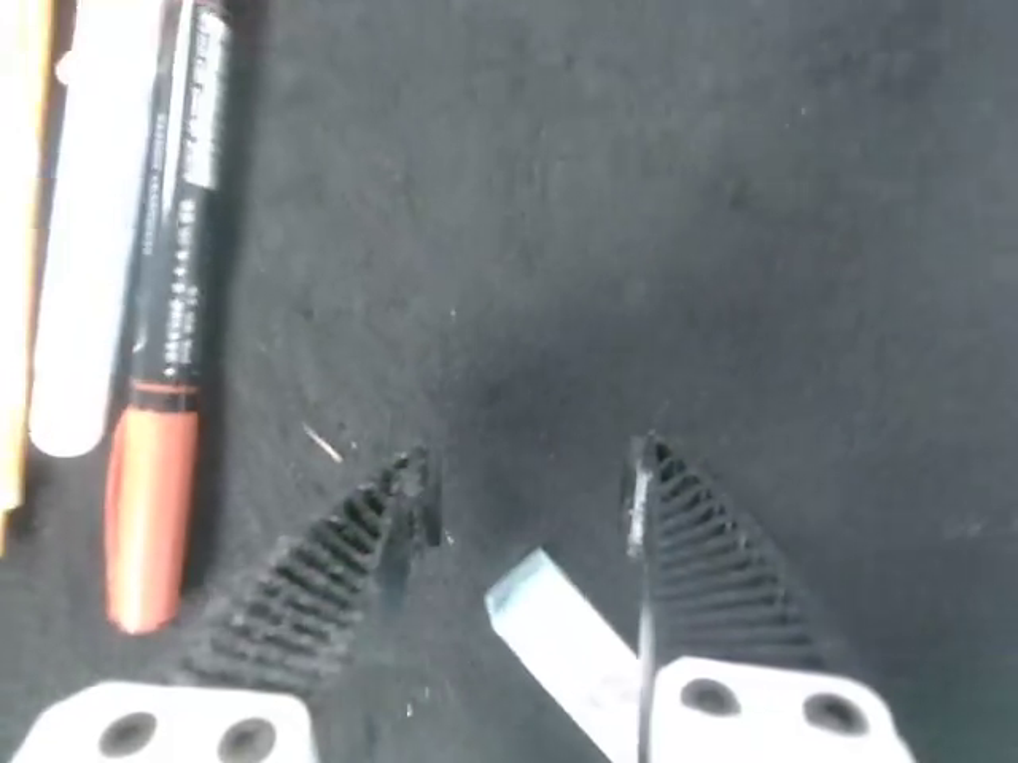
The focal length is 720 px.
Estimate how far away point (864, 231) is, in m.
0.146
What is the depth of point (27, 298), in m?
0.133
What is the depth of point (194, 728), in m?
0.072
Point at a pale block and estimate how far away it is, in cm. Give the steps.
Location: (549, 628)
Endpoints: (546, 689), (613, 631)
Span in pixels = √((613 − 546)² + (689 − 631)²) = 89 px
Actual span ≈ 1.8 cm
Distance from the camera = focal length × actual span ÷ span in pixels = 720 × 1.8 ÷ 89 = 14.6 cm
